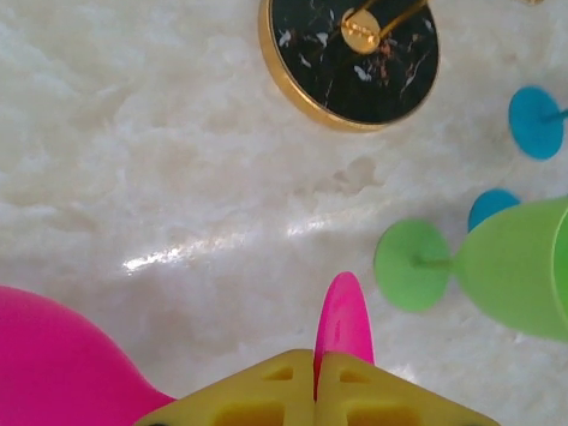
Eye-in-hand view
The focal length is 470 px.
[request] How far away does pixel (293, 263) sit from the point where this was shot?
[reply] 0.348 m
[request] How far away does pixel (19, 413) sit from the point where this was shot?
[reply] 0.127 m
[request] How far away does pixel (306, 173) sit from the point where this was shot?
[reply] 0.358 m
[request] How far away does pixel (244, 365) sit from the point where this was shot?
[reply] 0.329 m
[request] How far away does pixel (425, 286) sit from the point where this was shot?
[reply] 0.386 m
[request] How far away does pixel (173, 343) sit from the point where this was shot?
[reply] 0.314 m
